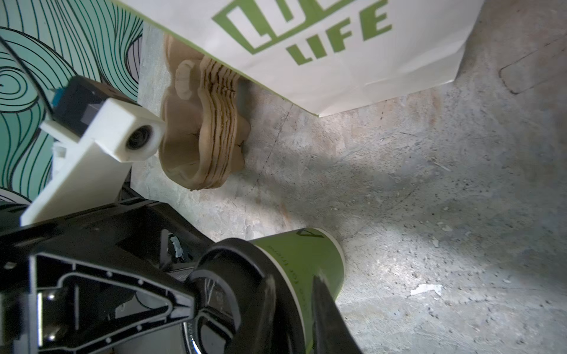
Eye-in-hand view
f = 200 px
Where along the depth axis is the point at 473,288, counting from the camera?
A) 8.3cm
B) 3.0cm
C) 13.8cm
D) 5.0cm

C) 13.8cm

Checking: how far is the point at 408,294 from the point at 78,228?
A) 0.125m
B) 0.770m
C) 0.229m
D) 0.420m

C) 0.229m

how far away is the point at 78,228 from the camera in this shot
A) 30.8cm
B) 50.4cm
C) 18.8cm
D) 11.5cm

D) 11.5cm

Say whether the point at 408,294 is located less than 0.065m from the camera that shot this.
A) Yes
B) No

B) No

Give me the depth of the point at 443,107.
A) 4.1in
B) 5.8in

B) 5.8in

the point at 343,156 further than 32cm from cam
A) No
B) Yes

A) No

